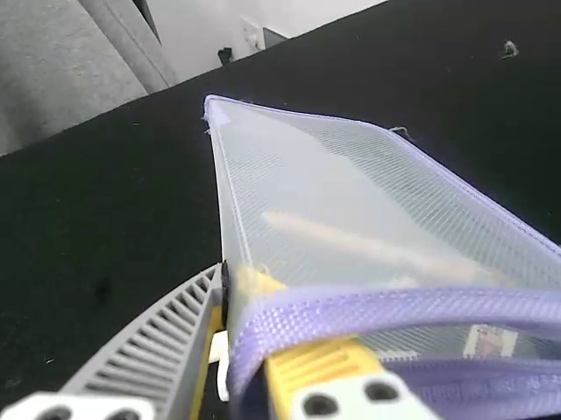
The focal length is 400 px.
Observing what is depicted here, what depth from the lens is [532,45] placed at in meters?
0.328

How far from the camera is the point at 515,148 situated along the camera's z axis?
0.848ft

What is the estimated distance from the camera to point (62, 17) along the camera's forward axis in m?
0.451

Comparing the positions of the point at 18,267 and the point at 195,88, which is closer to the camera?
the point at 18,267

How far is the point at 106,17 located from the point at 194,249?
382 millimetres

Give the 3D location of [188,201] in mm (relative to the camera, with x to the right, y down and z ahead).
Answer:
(-58, -2, 282)

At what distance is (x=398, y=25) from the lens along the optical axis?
366mm

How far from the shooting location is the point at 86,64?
49.2cm

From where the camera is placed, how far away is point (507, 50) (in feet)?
1.069

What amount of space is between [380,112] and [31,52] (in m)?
0.406

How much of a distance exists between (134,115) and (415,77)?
0.235 meters

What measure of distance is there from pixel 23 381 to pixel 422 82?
333 mm

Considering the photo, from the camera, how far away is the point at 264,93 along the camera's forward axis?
0.344 metres

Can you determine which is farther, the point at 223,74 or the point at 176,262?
the point at 223,74

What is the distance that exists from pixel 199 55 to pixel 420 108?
1.367 m

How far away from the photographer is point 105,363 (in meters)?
0.087

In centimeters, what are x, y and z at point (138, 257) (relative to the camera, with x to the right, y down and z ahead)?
(-8.5, 3.4, 25.8)

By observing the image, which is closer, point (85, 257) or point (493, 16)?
point (85, 257)

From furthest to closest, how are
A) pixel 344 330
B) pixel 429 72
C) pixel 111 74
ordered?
pixel 111 74, pixel 429 72, pixel 344 330

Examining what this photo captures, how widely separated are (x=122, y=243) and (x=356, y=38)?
10.55 inches

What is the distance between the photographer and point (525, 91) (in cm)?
29.3

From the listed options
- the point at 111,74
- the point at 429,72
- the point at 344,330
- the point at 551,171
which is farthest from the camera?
the point at 111,74

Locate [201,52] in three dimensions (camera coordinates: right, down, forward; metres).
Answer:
(-0.261, -0.578, 1.509)
